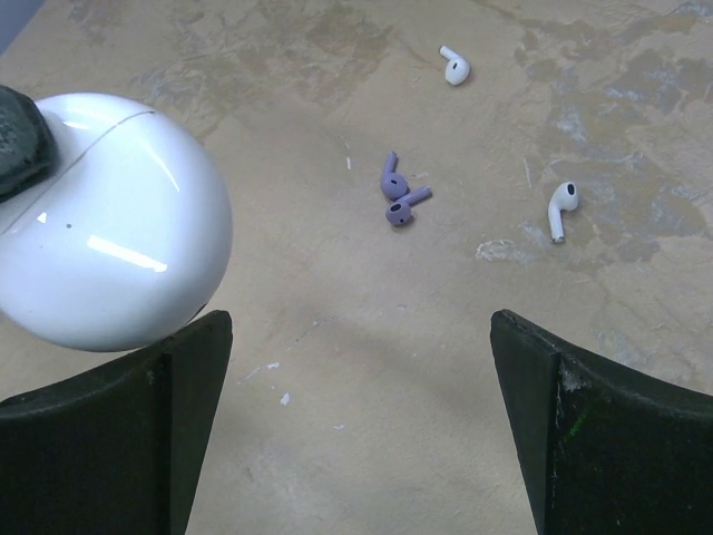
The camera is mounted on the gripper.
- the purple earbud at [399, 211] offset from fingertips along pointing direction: 4.3 inches.
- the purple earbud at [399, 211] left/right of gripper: Right.
